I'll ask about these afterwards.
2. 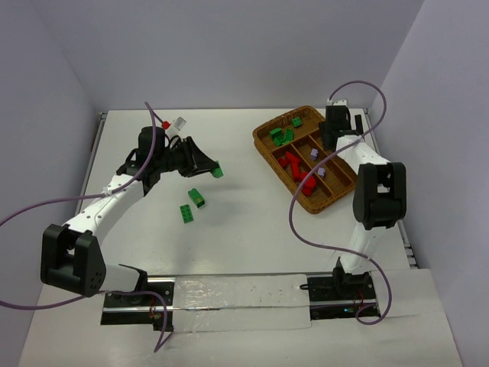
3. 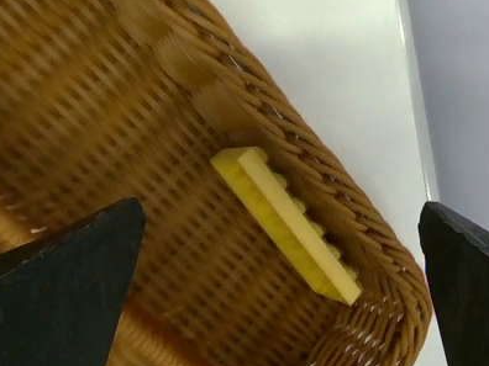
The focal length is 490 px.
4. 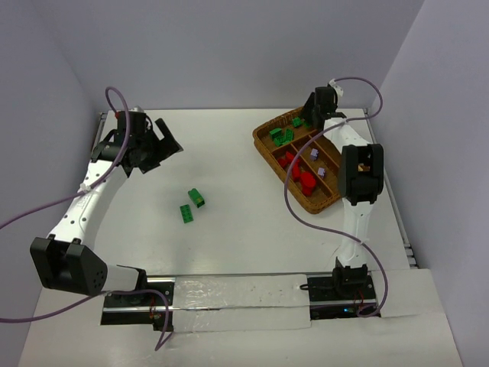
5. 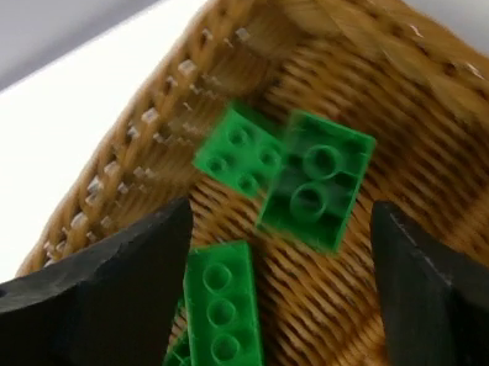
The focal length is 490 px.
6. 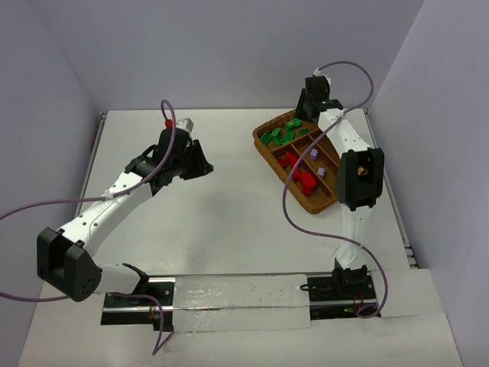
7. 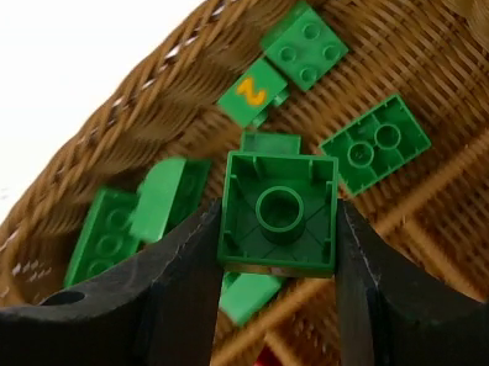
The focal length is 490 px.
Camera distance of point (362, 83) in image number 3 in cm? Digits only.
27

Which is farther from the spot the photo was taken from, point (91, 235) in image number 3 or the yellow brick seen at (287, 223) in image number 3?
yellow brick seen at (287, 223) in image number 3

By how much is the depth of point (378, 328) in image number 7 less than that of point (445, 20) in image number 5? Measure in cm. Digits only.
13

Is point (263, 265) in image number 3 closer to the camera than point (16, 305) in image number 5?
No.

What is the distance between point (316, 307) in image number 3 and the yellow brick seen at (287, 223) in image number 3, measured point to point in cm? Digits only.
7

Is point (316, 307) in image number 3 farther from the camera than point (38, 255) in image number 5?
Yes.

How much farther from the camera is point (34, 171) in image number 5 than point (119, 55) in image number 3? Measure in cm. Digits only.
9

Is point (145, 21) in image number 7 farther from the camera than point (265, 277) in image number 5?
Yes.

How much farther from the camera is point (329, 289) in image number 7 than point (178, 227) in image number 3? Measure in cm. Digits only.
4

